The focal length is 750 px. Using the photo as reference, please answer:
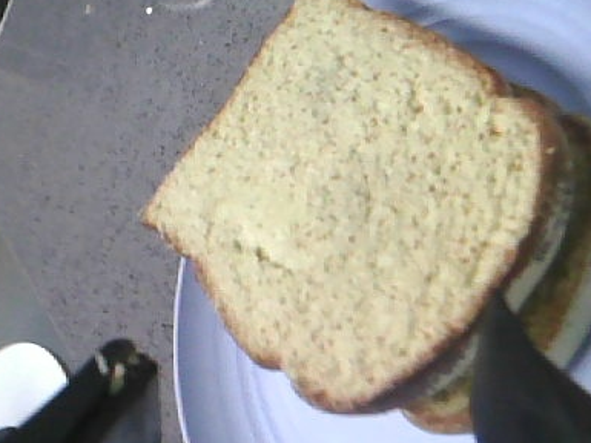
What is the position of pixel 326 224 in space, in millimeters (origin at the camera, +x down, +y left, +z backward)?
(1, -9, -221)

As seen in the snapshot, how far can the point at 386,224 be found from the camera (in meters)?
0.206

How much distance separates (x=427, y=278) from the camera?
192 mm

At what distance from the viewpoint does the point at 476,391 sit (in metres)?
0.113

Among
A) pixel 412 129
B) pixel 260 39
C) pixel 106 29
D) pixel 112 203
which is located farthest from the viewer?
pixel 106 29

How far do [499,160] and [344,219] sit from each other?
1.93 inches

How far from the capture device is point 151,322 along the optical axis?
1.297 ft

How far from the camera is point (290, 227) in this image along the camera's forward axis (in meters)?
0.231

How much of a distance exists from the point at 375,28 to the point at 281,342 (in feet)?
0.327

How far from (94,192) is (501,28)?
321 mm

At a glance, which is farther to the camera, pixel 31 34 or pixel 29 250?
pixel 31 34

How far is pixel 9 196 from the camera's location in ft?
2.053

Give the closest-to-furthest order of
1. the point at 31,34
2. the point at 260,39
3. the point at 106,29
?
the point at 260,39 → the point at 106,29 → the point at 31,34

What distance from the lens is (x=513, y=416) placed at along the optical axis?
0.317 feet

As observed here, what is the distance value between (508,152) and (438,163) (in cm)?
2.0

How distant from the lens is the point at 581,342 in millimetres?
203

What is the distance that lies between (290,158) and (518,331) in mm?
137

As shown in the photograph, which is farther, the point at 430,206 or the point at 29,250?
the point at 29,250

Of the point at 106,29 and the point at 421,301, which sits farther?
the point at 106,29

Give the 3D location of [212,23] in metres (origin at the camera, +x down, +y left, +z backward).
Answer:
(-0.113, 0.047, -0.426)

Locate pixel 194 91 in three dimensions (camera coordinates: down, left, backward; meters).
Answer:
(-0.074, 0.057, -0.424)

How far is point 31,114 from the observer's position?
64.2 centimetres
